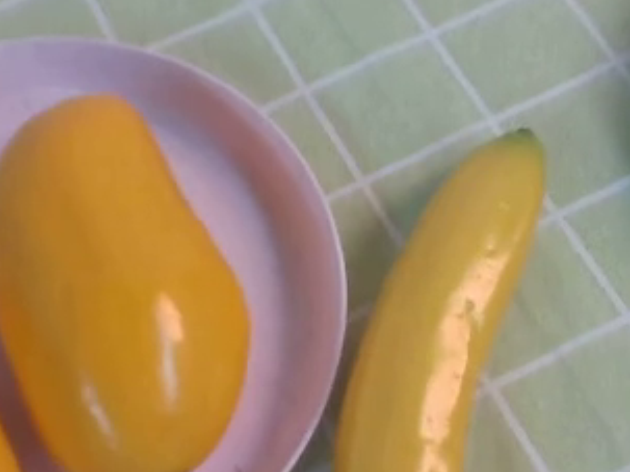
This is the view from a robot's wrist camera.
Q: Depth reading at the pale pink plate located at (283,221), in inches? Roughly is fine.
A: Around 15 inches
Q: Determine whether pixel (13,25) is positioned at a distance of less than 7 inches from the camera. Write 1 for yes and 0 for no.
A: 0
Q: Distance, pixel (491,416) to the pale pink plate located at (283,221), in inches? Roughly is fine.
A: Around 3 inches
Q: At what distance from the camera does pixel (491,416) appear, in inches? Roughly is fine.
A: Around 14 inches
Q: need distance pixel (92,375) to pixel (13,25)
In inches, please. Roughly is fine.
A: Around 7 inches
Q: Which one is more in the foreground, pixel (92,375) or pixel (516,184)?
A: Pixel (92,375)
